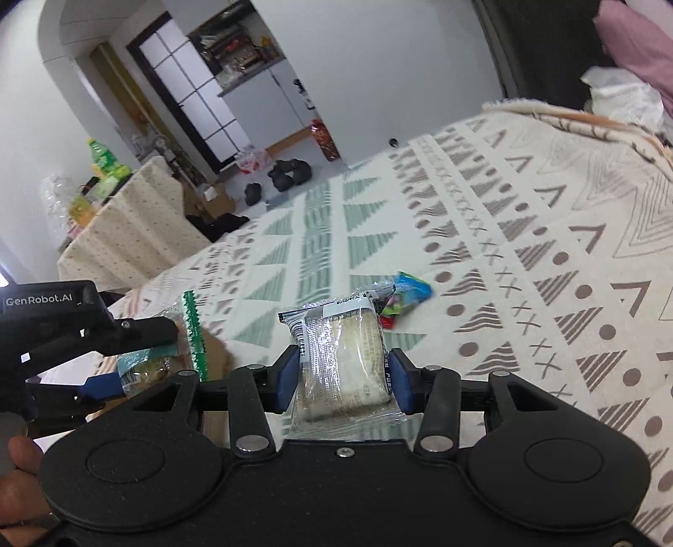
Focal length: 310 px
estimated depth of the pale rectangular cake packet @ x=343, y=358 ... 128 mm
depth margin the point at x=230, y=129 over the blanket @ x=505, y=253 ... 2578 mm
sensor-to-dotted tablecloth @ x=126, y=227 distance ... 802 mm
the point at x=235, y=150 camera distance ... 3043 mm
